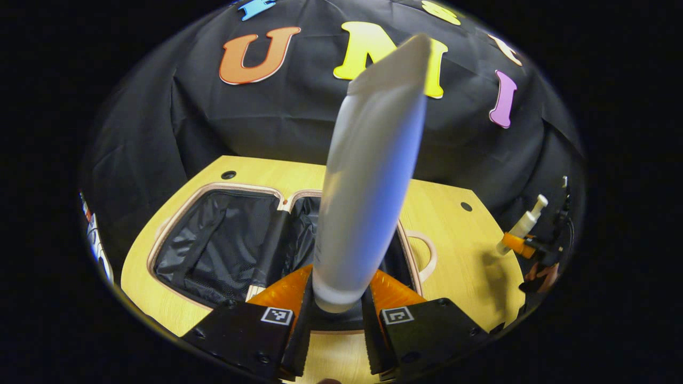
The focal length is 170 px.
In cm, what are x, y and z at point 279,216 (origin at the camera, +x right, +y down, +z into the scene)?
(-10.2, 3.9, 27.1)

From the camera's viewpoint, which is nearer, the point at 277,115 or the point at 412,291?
the point at 412,291

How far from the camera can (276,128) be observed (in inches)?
19.10

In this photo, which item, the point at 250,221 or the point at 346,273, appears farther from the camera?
the point at 250,221

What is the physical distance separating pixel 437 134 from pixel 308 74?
447 mm

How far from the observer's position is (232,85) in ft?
1.21

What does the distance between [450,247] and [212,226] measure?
0.51m

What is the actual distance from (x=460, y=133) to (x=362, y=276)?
0.61m

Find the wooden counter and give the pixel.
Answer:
(459, 250)

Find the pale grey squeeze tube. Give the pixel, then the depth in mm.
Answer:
(368, 181), 60 mm

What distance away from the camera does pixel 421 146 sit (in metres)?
0.49

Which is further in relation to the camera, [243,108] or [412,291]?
[243,108]

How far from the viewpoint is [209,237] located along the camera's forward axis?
223mm

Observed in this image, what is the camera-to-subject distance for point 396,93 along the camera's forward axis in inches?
1.97

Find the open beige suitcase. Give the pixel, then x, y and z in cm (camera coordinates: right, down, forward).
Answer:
[213,189], at (-28.6, -1.7, 30.7)

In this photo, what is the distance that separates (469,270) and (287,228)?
404 millimetres

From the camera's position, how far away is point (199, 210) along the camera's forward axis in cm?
26.2

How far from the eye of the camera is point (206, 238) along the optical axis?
0.714 feet

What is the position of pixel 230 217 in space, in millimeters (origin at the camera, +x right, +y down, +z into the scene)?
(-207, 47, 270)

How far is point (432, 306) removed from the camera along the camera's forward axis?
61 millimetres
